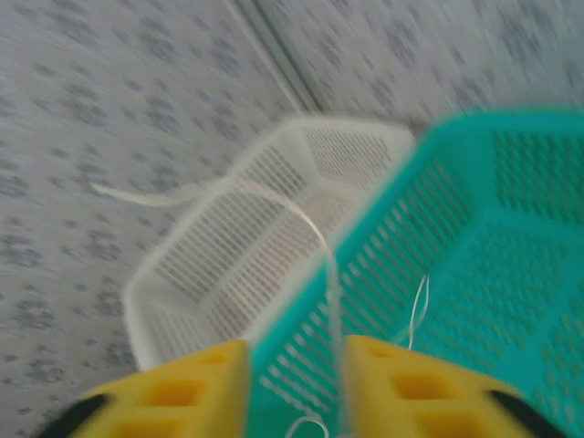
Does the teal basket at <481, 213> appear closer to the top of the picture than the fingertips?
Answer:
yes
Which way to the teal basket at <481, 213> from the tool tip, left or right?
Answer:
right
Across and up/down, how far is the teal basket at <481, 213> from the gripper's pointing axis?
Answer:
0.191 meters right / 0.076 meters down
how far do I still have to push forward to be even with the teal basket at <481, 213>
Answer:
about 0.258 meters
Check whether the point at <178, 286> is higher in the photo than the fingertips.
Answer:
yes
